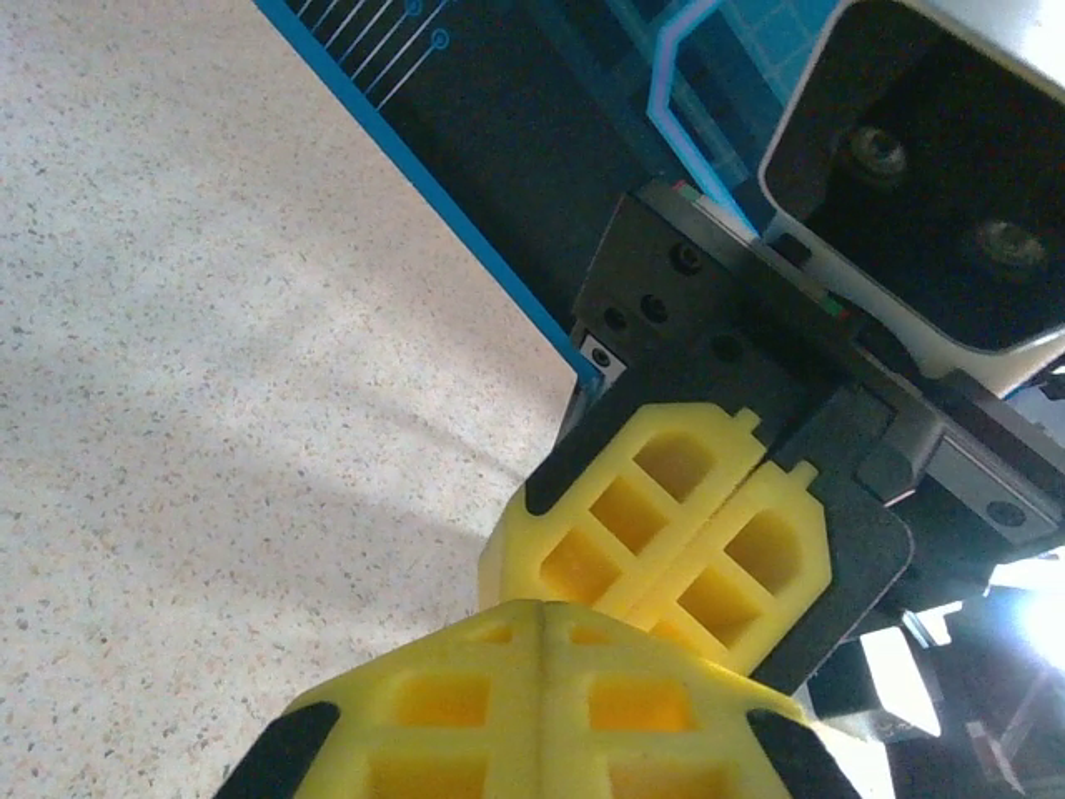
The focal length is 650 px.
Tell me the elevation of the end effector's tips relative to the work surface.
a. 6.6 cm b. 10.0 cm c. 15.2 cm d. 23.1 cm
d
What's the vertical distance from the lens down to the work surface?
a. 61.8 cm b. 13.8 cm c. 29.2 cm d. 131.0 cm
c
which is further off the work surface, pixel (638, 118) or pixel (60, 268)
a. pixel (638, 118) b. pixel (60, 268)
a
